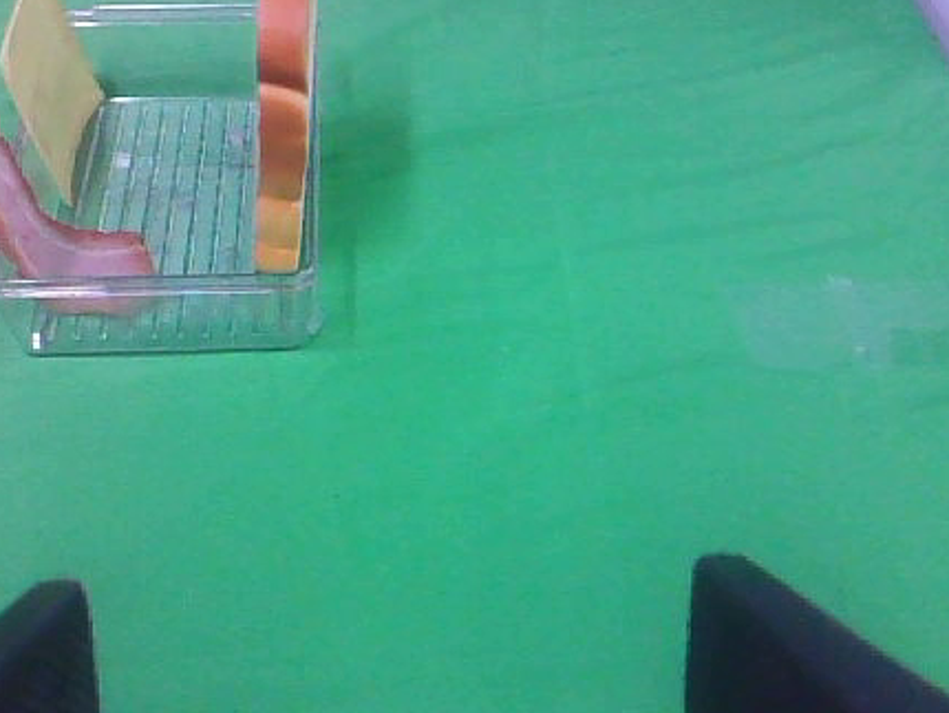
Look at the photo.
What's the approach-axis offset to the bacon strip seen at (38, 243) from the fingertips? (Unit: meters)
I'd say 0.361 meters.
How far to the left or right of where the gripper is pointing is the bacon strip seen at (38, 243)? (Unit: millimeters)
Roughly 136 millimeters left for the bacon strip seen at (38, 243).
